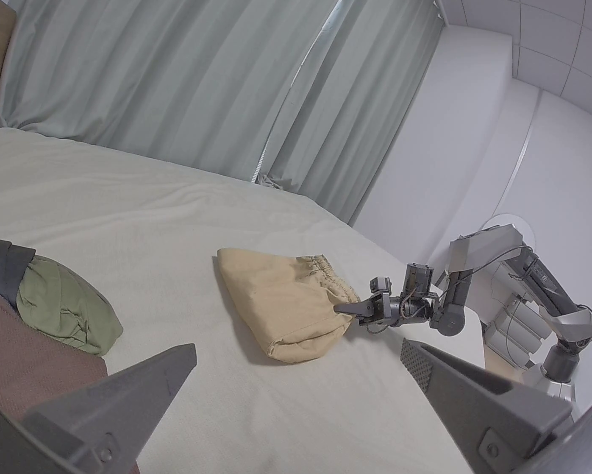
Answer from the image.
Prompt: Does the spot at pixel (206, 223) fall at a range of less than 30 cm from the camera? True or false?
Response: false

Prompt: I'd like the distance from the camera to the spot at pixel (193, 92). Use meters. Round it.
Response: 0.89

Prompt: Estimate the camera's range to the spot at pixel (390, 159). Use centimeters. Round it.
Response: 213

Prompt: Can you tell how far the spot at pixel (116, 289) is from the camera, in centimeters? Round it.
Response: 25

